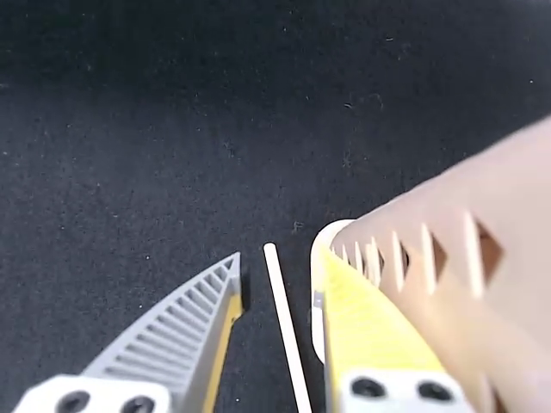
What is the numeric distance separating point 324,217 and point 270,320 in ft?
0.172

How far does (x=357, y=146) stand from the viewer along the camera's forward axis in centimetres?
18.7

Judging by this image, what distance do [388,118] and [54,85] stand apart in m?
0.157

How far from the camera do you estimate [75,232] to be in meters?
0.172

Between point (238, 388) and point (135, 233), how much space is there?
3.18 inches

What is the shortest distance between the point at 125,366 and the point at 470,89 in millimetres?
196

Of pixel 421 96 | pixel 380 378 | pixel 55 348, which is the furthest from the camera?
pixel 421 96

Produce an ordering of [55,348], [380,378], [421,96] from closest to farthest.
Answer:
[380,378] → [55,348] → [421,96]

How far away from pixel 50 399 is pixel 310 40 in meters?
0.177

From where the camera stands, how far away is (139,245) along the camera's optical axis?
174 millimetres

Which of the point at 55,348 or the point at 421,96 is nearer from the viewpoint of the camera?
the point at 55,348

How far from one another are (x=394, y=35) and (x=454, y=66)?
1.32 inches

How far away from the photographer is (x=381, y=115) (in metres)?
0.190

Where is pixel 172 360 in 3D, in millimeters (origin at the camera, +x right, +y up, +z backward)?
(-19, -33, -81)

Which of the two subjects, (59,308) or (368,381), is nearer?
(368,381)

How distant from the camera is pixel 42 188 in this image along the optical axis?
6.82 inches

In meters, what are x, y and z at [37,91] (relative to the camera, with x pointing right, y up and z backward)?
(-0.104, 0.050, -0.178)

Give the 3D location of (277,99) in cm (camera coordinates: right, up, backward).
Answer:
(0.5, 4.9, -18.7)

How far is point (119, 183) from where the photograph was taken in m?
0.176

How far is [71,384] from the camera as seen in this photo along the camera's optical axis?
0.072 metres

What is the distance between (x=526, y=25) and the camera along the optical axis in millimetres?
202

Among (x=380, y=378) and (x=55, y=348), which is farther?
(x=55, y=348)

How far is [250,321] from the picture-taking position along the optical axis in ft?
0.568
